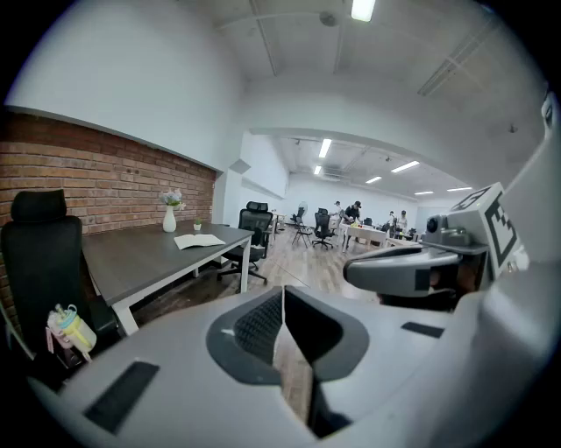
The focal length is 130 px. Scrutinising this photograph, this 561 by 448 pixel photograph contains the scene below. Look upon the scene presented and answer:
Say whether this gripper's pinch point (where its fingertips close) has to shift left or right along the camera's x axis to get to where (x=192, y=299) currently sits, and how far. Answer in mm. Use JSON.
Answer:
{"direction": "left", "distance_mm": 889}

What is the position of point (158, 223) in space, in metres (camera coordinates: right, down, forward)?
(-1.109, -0.006, 0.946)

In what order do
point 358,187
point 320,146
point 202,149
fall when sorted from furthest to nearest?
point 358,187
point 320,146
point 202,149

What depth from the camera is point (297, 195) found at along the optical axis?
5265 millimetres

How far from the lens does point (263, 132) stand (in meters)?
1.69

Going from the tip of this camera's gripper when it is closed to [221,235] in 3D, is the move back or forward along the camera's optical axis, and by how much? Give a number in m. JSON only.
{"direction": "forward", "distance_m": 0.882}

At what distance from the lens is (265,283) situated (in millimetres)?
1625

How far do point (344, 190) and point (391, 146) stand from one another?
3.80 m

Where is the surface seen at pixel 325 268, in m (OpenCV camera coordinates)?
(0.850, 0.828, 2.331)

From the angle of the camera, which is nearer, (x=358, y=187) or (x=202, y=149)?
(x=202, y=149)

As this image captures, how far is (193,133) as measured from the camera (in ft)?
3.20

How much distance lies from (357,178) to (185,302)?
612.3cm

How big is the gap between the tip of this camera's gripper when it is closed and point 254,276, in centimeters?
163.8

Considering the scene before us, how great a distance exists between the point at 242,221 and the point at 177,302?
4.311 ft

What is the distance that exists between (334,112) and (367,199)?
4.52 m

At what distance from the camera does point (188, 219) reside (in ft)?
4.35

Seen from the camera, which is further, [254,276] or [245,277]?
[254,276]

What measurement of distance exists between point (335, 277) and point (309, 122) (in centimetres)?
232.0

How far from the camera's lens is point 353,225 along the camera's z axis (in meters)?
3.49

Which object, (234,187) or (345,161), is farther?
(345,161)

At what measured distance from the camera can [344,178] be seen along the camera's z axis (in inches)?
191.53

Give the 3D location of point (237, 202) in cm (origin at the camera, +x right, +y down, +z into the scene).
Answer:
(-67.6, -34.8, 203.7)

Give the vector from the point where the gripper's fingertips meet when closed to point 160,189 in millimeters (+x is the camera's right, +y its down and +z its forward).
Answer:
(-1076, -366, 811)

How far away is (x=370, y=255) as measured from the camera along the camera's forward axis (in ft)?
0.33

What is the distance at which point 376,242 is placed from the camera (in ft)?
12.86

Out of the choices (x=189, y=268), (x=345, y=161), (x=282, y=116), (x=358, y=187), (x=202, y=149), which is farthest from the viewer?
(x=358, y=187)

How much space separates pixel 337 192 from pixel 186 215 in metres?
5.13
